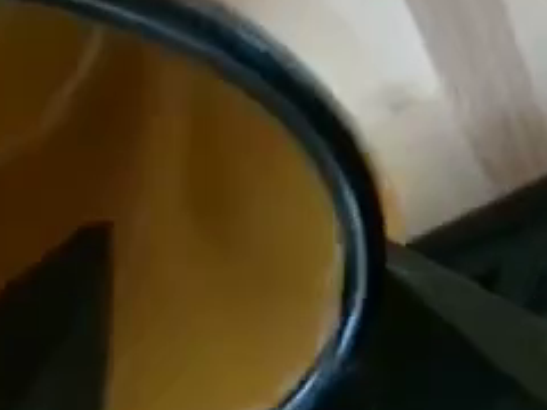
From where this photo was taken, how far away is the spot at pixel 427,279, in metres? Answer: 0.088 m
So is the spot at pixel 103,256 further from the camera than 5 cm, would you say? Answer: yes
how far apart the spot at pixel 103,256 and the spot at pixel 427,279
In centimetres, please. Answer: 4.0 cm
